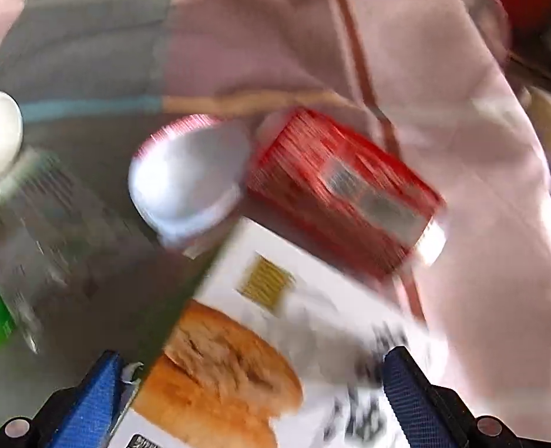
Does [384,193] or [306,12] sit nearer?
[384,193]

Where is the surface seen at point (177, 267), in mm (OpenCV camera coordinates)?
(-50, 22, 180)

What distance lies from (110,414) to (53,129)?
185 millimetres

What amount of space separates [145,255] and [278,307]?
0.307ft

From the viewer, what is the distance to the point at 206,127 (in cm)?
17.4

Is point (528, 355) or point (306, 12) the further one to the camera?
point (306, 12)

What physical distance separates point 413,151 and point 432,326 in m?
0.10

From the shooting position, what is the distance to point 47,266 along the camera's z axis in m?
0.14

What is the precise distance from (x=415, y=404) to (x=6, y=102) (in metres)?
0.24

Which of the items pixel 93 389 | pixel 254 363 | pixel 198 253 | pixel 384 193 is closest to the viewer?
pixel 93 389

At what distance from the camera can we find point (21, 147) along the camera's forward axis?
18.7cm

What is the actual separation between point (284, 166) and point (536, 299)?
17.7 centimetres

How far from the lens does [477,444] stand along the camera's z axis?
0.202 ft

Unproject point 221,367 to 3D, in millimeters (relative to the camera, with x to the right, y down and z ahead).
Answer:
(-16, 44, 103)

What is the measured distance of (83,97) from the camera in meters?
0.21

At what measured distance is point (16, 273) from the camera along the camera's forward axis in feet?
0.44

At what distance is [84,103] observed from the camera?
20.7cm

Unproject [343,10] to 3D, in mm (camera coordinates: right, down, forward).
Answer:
(57, -174, 254)

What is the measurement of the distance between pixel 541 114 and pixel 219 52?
519 mm

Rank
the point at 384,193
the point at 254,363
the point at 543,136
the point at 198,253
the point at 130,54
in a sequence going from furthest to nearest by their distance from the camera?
the point at 543,136, the point at 130,54, the point at 198,253, the point at 384,193, the point at 254,363

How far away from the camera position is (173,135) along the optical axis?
0.547 feet

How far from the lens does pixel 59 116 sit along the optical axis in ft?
0.66

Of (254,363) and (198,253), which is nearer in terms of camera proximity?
(254,363)
